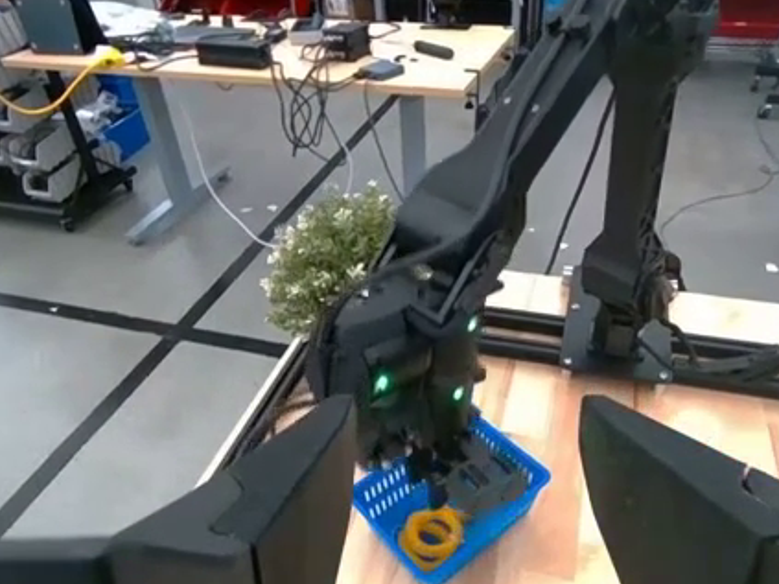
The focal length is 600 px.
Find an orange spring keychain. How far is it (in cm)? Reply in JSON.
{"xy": [431, 525], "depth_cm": 55.5}
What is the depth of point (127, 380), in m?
1.968
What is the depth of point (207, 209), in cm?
288.4
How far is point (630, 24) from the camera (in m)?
0.416
